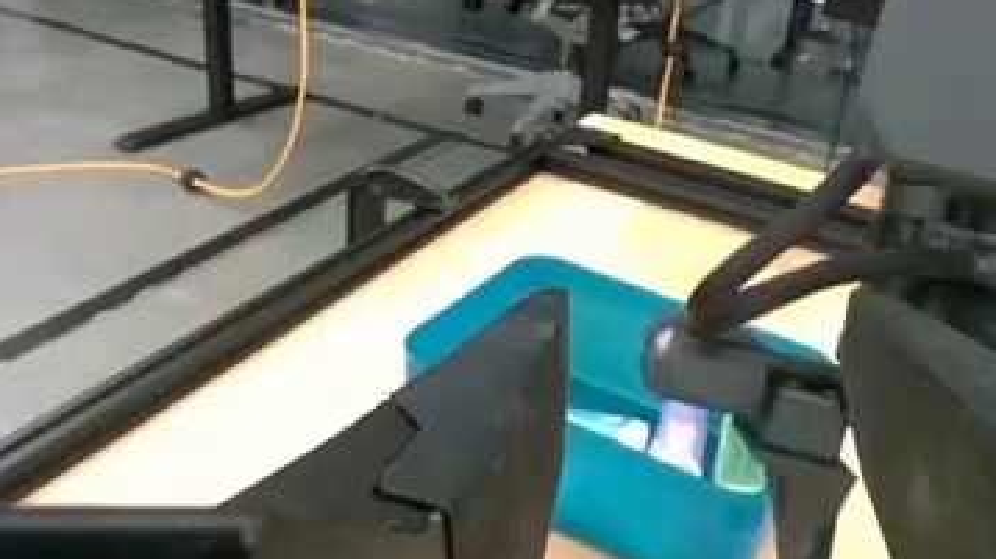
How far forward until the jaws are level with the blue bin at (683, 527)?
21.3 cm
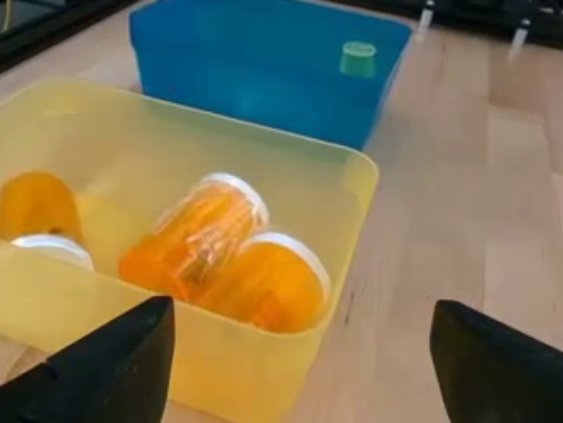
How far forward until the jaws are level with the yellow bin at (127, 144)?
21.4 cm
